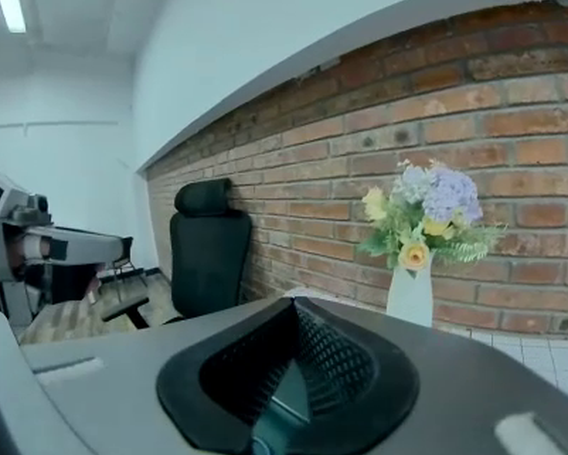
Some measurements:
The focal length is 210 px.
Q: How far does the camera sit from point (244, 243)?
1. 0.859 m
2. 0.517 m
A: 1. 0.859 m
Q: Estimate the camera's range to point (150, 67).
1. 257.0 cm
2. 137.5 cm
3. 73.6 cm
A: 2. 137.5 cm
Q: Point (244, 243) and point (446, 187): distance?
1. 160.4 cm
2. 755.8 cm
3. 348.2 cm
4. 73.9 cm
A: 4. 73.9 cm
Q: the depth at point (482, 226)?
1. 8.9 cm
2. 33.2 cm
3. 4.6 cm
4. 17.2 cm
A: 2. 33.2 cm
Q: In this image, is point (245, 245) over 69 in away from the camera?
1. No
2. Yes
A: 1. No
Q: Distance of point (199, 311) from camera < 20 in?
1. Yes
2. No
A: 2. No
